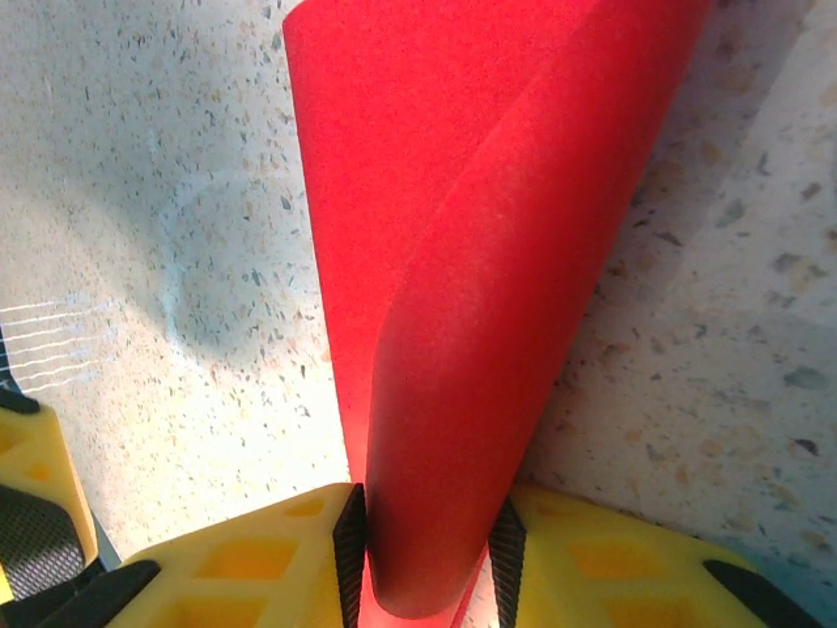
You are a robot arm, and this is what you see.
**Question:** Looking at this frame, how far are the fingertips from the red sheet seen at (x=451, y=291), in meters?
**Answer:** 0.049 m

